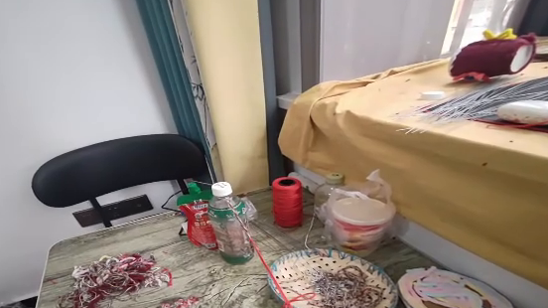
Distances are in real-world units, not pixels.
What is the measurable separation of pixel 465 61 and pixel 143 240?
2.446 feet

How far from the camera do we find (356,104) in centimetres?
57.5

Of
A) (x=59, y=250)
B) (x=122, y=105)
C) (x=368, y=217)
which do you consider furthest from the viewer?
(x=122, y=105)

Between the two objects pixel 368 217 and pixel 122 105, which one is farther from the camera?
pixel 122 105

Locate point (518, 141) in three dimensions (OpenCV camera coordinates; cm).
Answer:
(24.7, -1.1, 39.3)

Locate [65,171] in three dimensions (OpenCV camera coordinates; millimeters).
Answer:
(-513, 51, 696)

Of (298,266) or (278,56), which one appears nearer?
(298,266)

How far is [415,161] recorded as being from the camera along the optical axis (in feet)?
1.53

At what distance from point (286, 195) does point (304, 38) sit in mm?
387

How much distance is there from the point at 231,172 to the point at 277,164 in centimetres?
13.0

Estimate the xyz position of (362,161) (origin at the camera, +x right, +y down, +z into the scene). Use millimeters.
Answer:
(140, 21, 561)

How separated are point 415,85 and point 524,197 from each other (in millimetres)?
362

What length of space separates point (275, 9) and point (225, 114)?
28.0 centimetres

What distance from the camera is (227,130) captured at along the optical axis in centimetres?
72.4

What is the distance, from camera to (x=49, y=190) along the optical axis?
69.9 cm

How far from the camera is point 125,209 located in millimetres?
995

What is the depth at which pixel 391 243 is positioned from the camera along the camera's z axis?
0.62 m

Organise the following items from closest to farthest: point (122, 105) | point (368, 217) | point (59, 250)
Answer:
point (368, 217) < point (59, 250) < point (122, 105)

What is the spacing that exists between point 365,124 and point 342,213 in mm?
184

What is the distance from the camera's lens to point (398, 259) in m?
0.58

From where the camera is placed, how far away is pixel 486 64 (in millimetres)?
623

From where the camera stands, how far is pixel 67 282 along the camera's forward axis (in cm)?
50.6
